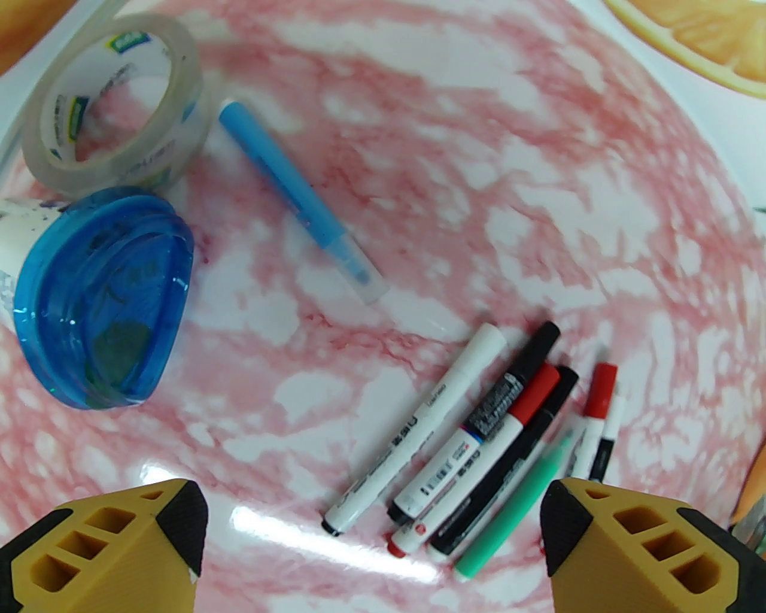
Quick question: if the gripper goes left, does it move away from the blue-lidded container at (102, 299)?
No
is the blue pen at (299, 197) farther from the camera than the blue-lidded container at (102, 299) or closer? one word please
farther
Direction to move the blue pen at (299, 197) so it's aligned with the gripper (right/left, image frame)?
right
Does the blue-lidded container at (102, 299) need to move down or up in the image so that it reaches the blue pen at (299, 197)?
up
